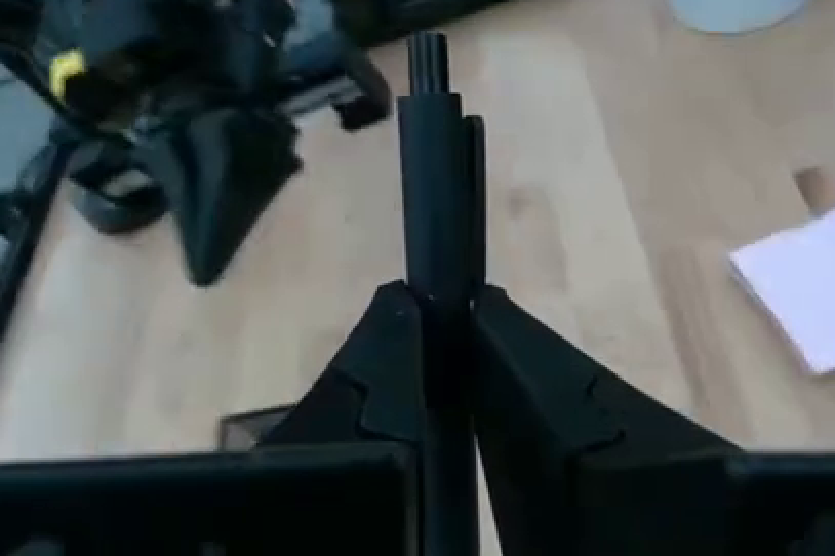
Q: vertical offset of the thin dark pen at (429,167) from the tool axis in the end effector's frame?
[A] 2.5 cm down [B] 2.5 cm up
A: [B]
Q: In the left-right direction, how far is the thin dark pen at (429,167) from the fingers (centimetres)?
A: 0.3 cm to the left.
